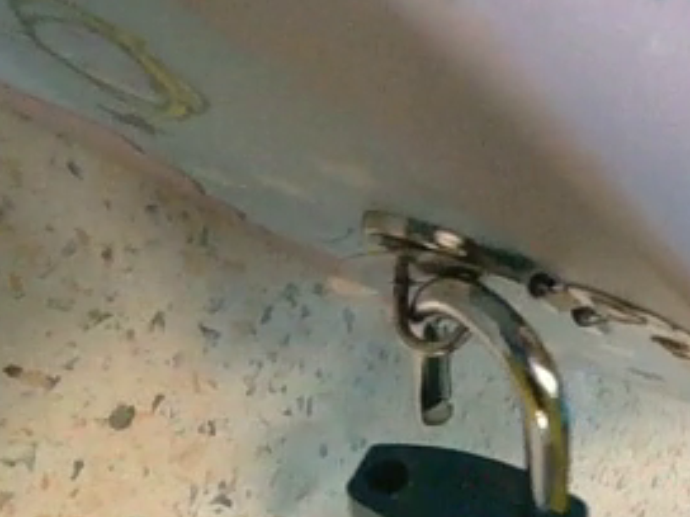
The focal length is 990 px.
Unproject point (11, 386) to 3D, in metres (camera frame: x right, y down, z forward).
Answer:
(-0.036, 0.014, 0.114)

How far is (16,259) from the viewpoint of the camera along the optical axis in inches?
4.36

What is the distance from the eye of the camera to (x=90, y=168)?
115 mm

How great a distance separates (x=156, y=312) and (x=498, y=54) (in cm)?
9.2

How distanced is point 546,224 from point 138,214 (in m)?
0.070

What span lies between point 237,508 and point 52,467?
3.4 centimetres

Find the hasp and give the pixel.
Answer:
[528,287]

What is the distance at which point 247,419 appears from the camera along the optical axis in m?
0.144

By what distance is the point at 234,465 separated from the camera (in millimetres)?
143

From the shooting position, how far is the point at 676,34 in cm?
5.1

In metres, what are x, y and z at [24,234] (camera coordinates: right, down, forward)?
(-0.034, -0.003, 0.111)

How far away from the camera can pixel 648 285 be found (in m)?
0.067

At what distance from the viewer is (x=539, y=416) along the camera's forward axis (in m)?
0.095

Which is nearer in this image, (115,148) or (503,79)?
(503,79)

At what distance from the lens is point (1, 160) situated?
107mm

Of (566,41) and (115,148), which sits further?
(115,148)

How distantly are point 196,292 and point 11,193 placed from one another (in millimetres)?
30
